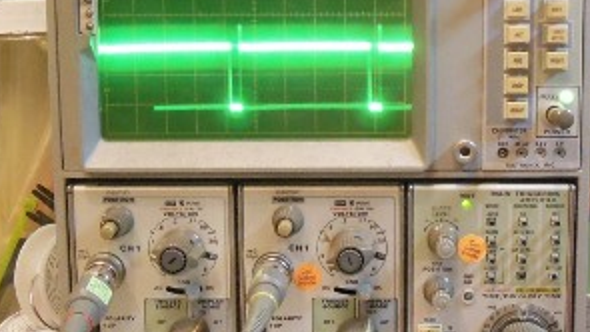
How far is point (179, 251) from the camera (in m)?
0.257
